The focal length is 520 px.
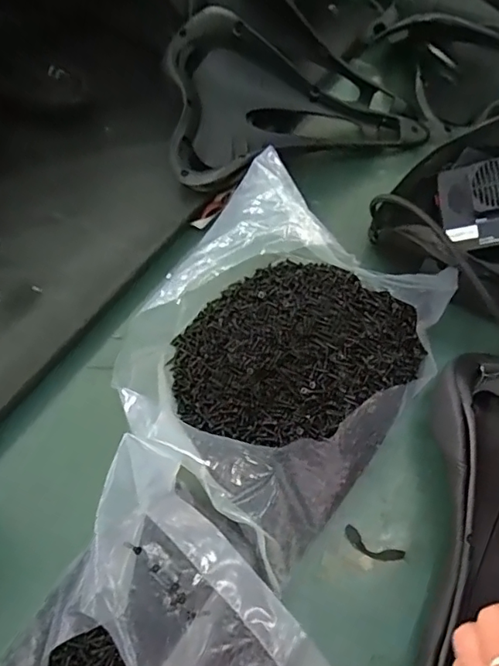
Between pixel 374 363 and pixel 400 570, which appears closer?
pixel 400 570

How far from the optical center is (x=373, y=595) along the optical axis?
0.342 m

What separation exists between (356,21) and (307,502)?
533mm

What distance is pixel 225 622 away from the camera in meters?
0.316

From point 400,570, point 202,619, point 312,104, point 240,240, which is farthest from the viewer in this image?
point 312,104

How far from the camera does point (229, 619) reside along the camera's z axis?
0.317 metres

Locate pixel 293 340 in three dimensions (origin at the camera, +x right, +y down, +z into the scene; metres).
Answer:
(0.036, 0.008, 0.420)

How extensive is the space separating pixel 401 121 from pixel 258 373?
0.302 meters

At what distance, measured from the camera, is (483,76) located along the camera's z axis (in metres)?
0.575

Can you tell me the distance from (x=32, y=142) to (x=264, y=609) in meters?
0.462

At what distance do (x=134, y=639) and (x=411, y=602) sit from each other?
0.187m

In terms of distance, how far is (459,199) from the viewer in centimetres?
44.2

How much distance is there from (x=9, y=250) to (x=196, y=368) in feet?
0.662

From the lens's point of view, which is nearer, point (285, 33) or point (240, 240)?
point (240, 240)

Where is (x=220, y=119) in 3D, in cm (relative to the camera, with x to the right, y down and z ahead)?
(-2.4, -19.5, 51.5)

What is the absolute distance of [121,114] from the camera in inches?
21.66

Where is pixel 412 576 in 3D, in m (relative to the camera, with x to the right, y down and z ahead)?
(0.117, 0.174, 0.347)

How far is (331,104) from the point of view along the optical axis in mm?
518

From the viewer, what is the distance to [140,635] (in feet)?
0.962

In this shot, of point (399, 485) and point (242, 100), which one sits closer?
point (399, 485)

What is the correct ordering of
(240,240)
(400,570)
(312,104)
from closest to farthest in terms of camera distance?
(400,570) → (240,240) → (312,104)

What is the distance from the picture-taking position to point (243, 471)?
33.7cm

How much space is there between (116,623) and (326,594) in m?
0.140
